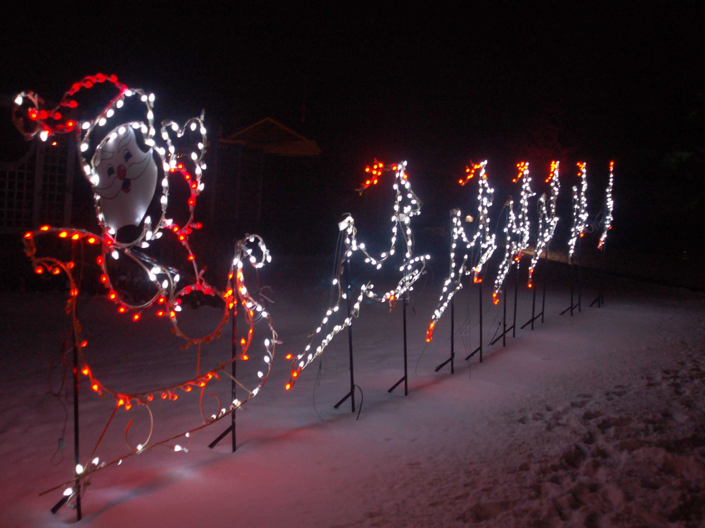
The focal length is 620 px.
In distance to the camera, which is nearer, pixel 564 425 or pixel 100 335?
pixel 564 425

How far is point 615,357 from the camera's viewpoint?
21.5 ft

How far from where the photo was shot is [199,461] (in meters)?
3.71

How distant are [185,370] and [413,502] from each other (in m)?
3.38

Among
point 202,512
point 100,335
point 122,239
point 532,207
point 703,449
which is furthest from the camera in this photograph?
point 532,207

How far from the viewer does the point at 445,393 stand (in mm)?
5213

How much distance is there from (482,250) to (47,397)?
4.78 meters

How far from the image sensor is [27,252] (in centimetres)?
287

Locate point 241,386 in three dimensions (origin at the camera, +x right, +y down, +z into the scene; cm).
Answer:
(-65, 72, 369)

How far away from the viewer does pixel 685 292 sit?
12007 millimetres

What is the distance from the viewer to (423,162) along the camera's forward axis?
66.5 ft

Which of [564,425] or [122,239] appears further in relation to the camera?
[122,239]

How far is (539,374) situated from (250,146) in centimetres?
1287

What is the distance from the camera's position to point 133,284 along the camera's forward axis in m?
8.63

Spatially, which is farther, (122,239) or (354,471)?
(122,239)

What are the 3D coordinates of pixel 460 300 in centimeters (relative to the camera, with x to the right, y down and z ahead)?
(176, 59, 1011)

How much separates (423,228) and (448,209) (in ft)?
6.14

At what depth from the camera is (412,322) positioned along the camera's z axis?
8.60 metres

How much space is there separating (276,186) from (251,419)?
1417 centimetres

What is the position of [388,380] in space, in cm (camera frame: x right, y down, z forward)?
(33, 105, 560)

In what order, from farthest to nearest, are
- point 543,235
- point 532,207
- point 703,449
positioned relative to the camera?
1. point 532,207
2. point 543,235
3. point 703,449

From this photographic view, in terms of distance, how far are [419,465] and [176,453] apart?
1.50 metres

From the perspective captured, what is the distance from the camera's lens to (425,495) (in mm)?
3300
